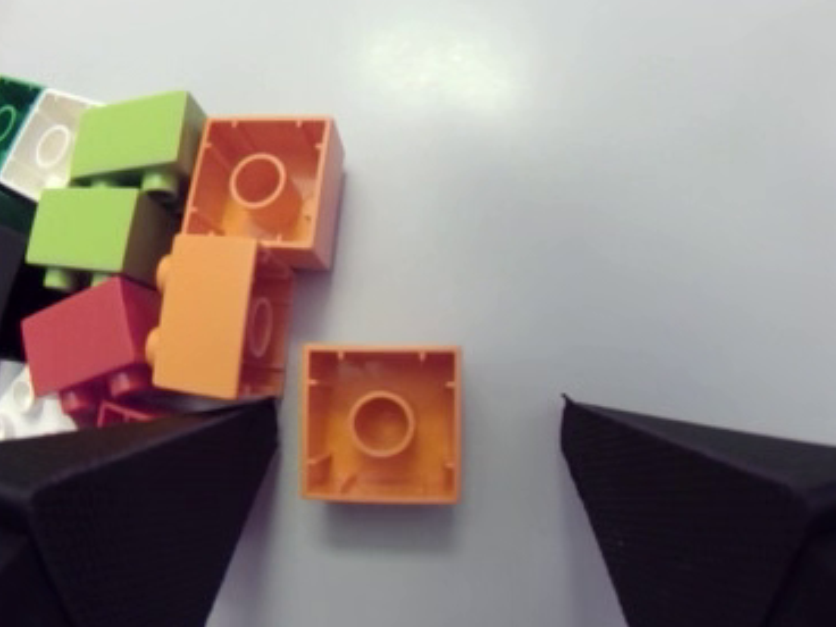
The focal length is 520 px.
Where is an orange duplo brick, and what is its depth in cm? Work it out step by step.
Pixel: (380, 389)
Opposite edges: (303, 424), (460, 424)
Size in the image = 460 - 303 = 157 px
True size: about 3.4 cm
Depth = focal length * true size / size in the image = 520 * 3.4 / 157 = 11.3 cm
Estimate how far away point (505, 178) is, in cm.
13.1
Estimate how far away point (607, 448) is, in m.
0.087
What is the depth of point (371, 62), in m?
0.140
